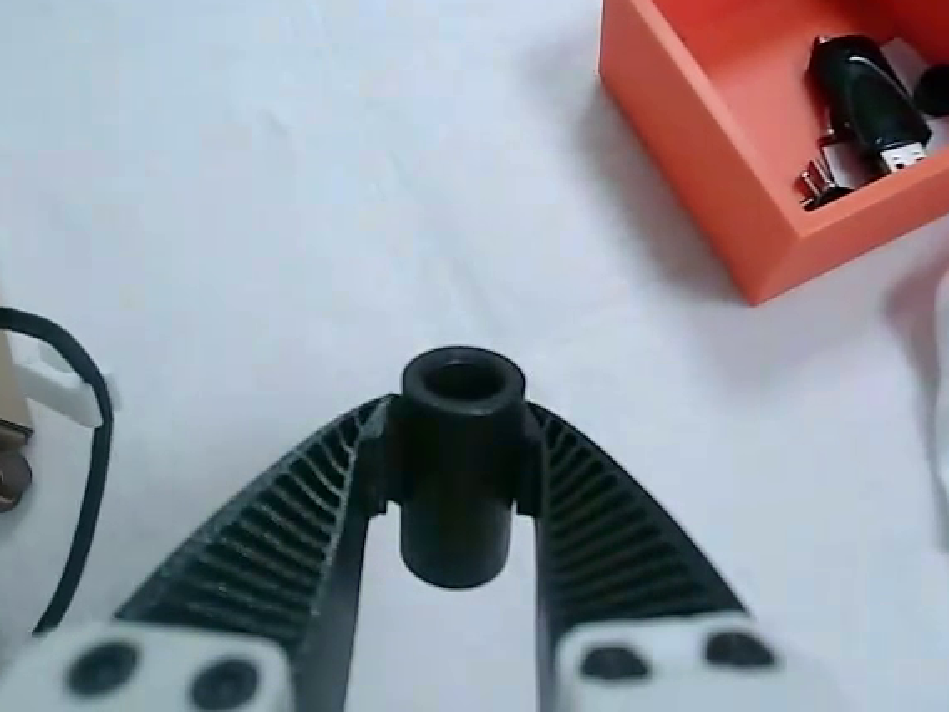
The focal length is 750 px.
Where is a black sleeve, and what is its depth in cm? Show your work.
Position in the image: (458, 488)
Edge pixels: (465, 346), (465, 589)
Size in the image = 589 - 346 = 243 px
Actual size ≈ 4.5 cm
Depth = focal length * actual size / size in the image = 750 * 4.5 / 243 = 13.9 cm
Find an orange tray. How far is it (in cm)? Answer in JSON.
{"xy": [766, 109], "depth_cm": 25.5}
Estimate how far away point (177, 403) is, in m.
0.243
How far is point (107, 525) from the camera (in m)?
0.232
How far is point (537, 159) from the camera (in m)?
0.260
